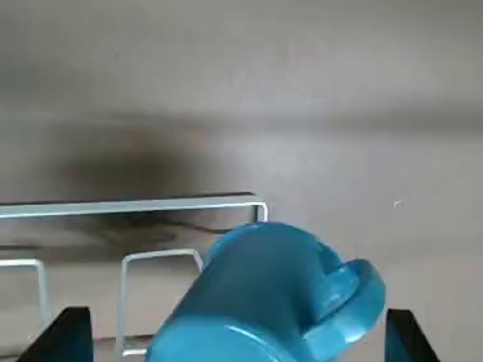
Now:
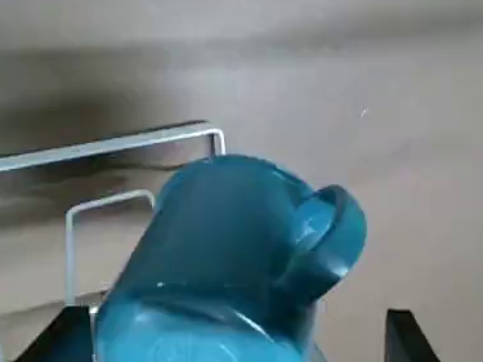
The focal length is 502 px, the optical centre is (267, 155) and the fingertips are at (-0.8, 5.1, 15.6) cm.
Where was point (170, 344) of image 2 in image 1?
out of view
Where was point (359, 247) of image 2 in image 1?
[378, 314]
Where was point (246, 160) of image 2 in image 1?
[287, 228]
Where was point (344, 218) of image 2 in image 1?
[367, 287]
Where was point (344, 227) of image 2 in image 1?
[366, 295]
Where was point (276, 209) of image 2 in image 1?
[309, 273]
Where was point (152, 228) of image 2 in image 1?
[199, 280]
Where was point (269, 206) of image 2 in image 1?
[304, 270]
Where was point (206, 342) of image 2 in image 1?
out of view
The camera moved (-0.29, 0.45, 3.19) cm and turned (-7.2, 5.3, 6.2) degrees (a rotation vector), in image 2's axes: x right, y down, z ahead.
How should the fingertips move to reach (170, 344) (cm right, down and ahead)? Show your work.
Match in image 1: out of view, so can't triangulate
Depth ≈ 13.9 cm
Right of the camera = (x − centre x) × depth / focal length = (170 − 267) × 13.9 / 502 = -2.7 cm
Down from the camera = (y − centre y) × depth / focal length = (344 − 155) × 13.9 / 502 = 5.2 cm
From the fingertips = (right, down, depth) − fingertips = (-2.7, 5.2, 13.9) − (-0.8, 5.1, 15.6) = (-1.9, 0.1, -1.7) cm
Between the fingers? yes
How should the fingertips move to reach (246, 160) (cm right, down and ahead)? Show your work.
Match in image 1: (287, 228)
Lens distortion: small
With the camera's turn undone = (287, 228) rotated by (7.2, -5.3, -6.2) degrees = (245, 164)
Disparity in y = 164 − 160 = 4 px, too small to triangulate
Depth ≈ 18.4 cm
Right of the camera = (x − centre x) × depth / focal length = (246 − 267) × 18.4 / 502 = -0.8 cm
Down from the camera = (y − centre y) × depth / focal length = (160 − 155) × 18.4 / 502 = 0.2 cm
From the fingertips = (right, down, depth) − fingertips = (-0.8, 0.2, 18.4) − (-0.8, 5.1, 15.6) = (0.0, -4.9, 2.8) cm
Between the fingers? no
